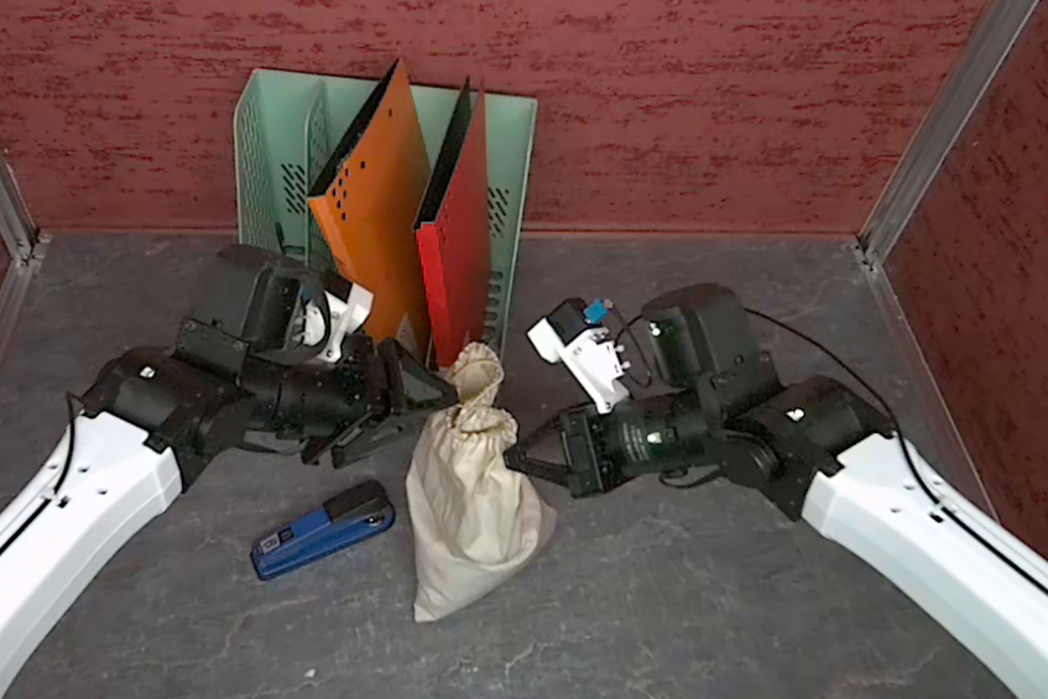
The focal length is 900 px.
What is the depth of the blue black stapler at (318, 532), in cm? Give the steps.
Real size ~ 15.4 cm
Opposite edges: (251, 566), (386, 499)
Size in the image = sqrt((386 - 251)**2 + (566 - 499)**2) = 151 px
Depth = focal length * real size / size in the image = 900 * 15.4 / 151 = 91.8 cm
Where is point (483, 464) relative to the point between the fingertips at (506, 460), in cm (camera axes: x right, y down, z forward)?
-2.0, 0.1, -1.0
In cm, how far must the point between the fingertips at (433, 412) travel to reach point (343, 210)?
23.9
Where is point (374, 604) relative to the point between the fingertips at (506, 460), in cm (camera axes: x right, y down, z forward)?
-11.7, 17.1, 16.2
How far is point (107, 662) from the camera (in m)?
0.87
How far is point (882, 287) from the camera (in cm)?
125.7
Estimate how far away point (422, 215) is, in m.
0.82
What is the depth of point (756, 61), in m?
1.05
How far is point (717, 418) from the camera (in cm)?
59.2
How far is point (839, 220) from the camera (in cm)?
126.3
